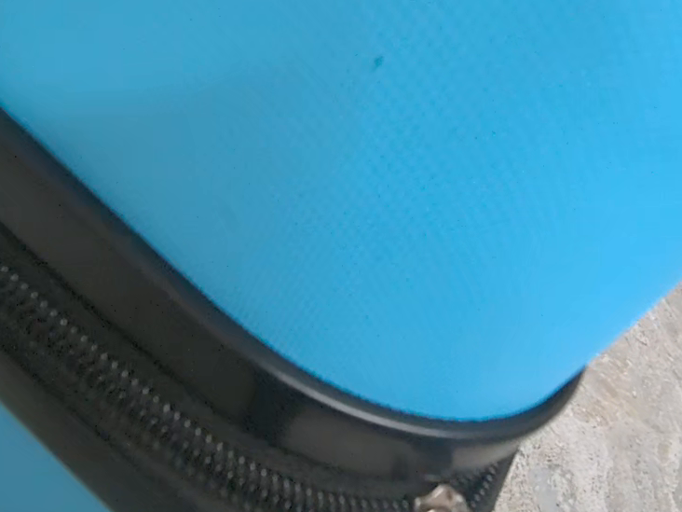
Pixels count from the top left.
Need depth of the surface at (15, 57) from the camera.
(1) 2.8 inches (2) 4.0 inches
1
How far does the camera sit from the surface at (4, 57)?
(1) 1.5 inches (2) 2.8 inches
2
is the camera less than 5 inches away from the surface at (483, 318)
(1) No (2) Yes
2
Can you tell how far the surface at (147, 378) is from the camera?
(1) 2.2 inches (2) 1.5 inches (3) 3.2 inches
3
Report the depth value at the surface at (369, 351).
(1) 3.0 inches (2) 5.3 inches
1
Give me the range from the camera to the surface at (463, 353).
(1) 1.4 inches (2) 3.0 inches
2
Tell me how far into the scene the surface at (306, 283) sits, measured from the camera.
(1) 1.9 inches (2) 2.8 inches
2
